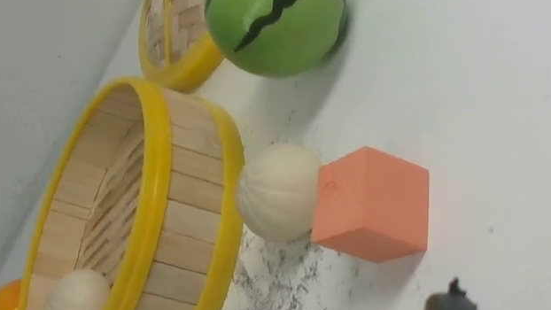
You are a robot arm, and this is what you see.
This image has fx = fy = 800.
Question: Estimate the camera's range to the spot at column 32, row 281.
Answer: 60.8 centimetres

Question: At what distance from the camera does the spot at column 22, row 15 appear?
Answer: 78.3 centimetres

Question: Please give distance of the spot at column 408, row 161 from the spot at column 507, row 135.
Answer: 4.4 centimetres

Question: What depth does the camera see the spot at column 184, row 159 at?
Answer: 46.8 centimetres

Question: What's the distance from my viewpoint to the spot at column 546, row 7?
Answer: 32.1 centimetres

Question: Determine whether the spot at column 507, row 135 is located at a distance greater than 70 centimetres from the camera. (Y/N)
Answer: N

